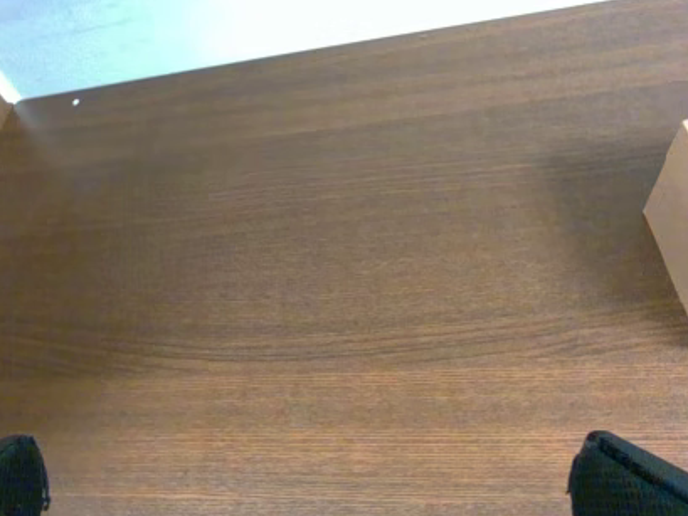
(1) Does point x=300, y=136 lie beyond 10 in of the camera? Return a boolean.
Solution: True
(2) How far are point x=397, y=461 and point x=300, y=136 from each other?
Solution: Approximately 35.4 cm.
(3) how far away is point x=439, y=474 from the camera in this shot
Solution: Approximately 37.0 cm.
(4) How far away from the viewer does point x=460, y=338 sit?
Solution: Approximately 42.4 cm.
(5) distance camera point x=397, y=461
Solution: Approximately 38.0 cm.
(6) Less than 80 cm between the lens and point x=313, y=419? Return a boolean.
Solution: True
